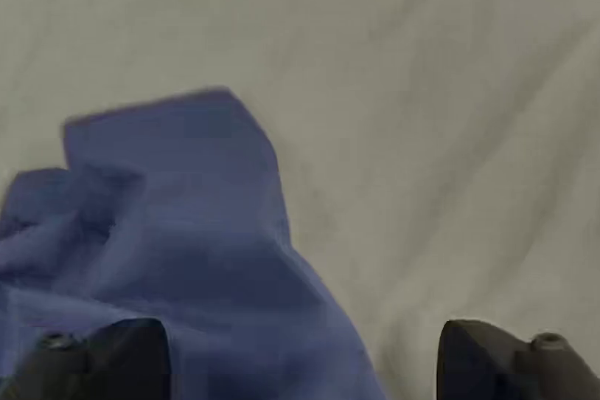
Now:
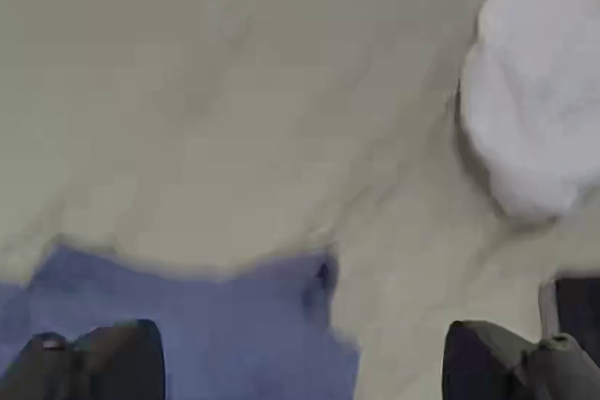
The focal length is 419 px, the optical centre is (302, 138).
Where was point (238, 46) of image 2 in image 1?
[374, 348]
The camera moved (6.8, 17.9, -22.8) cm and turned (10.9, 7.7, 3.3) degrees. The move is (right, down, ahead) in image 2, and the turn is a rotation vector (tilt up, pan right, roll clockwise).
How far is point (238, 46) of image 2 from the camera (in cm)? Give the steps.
In image 1: (374, 348)
Lens distortion: too large to triangulate
Depth: about 35.2 cm
